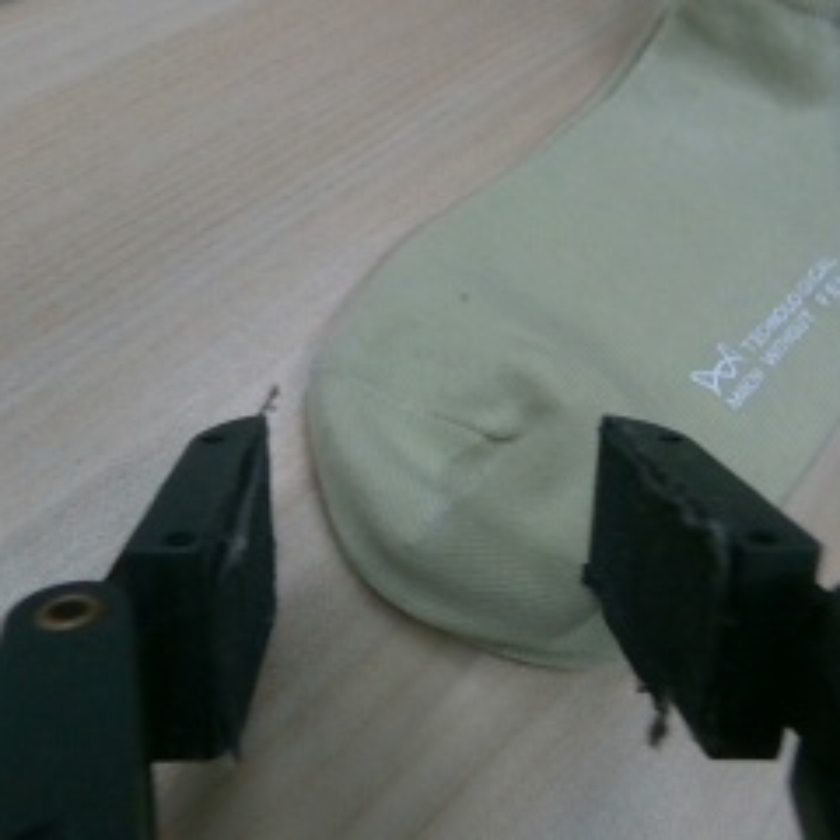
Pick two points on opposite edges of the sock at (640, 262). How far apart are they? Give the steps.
True span ≈ 8.1 cm
Edges: (537, 154), (817, 448)
Span in the image = √((817 − 537)² + (448 − 154)²) = 406 px
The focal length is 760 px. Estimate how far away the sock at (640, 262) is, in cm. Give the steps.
Distance from the camera = focal length × true span ÷ span in the image = 760 × 8.1 ÷ 406 = 15.2 cm
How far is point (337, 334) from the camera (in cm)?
13.2
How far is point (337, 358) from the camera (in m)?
0.129
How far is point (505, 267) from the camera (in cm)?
14.2
